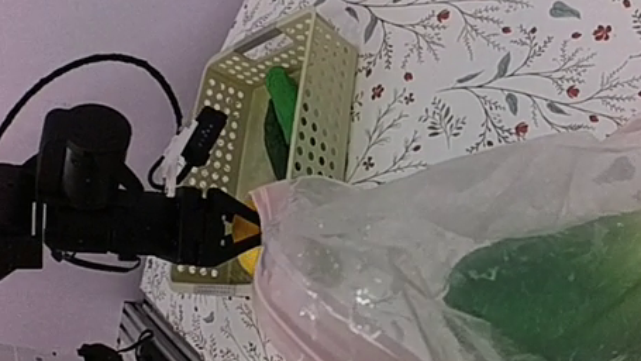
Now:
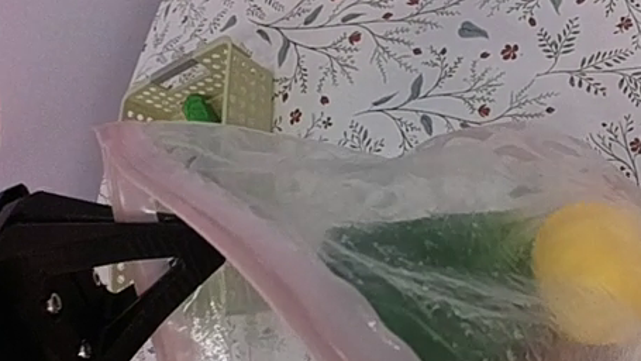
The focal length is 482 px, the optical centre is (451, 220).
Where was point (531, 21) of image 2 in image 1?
[626, 3]
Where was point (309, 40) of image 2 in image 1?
[397, 17]
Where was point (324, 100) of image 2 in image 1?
[408, 77]
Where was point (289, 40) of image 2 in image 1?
[377, 17]
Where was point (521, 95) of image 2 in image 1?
[613, 77]
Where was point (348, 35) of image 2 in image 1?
[437, 13]
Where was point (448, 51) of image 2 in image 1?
[538, 30]
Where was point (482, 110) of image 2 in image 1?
[571, 91]
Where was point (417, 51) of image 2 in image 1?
[506, 30]
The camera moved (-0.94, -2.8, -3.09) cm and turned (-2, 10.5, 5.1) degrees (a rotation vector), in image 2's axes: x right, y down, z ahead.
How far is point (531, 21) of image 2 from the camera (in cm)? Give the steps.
Match in image 1: (626, 3)
Lens distortion: too large to triangulate
Estimated depth ≈ 41.1 cm
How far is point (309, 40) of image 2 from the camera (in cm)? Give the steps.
Match in image 1: (397, 17)
Lens distortion: too large to triangulate
Estimated depth ≈ 49.9 cm
